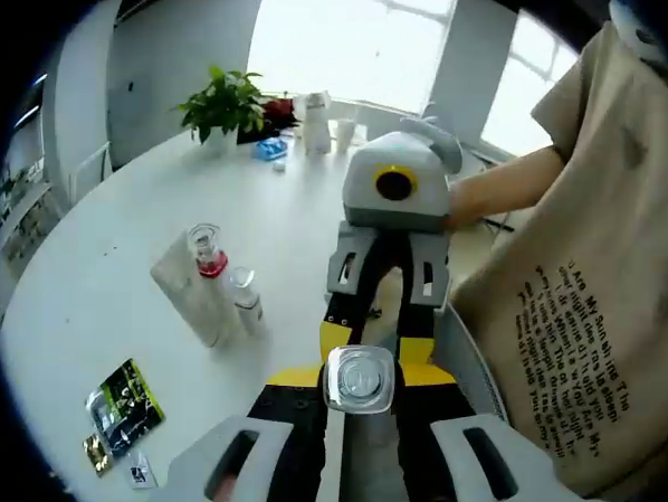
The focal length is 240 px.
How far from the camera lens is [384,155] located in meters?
0.136

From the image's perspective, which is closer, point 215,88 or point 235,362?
point 235,362

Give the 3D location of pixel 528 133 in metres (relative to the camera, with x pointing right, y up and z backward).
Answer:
(1.960, 1.257, -1.579)

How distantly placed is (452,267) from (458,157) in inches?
66.99

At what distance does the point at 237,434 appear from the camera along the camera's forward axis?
0.165 feet

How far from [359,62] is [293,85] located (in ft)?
2.134

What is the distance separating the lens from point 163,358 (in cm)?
26.0

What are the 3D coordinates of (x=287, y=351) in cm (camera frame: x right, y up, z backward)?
(-6.8, -14.3, -31.3)

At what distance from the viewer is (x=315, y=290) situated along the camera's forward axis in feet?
1.322

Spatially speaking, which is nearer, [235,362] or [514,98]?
[235,362]

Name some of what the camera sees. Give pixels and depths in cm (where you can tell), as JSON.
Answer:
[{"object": "red collar", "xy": [212, 267], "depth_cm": 24.4}, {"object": "small white bottle", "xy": [245, 299], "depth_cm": 25.5}, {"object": "white tube", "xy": [191, 290], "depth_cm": 21.3}, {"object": "beige printed shirt", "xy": [574, 301]}, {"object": "potted plant", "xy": [223, 102], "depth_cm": 68.8}, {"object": "round table", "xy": [139, 245]}]

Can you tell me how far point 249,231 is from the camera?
1.632ft

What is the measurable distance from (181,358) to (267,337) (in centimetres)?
14.3

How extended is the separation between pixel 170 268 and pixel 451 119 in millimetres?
2295

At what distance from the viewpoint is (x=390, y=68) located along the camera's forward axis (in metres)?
1.620

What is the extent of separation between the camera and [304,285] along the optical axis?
408 mm

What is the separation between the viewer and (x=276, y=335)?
0.329 m

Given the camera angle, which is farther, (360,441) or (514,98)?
(514,98)
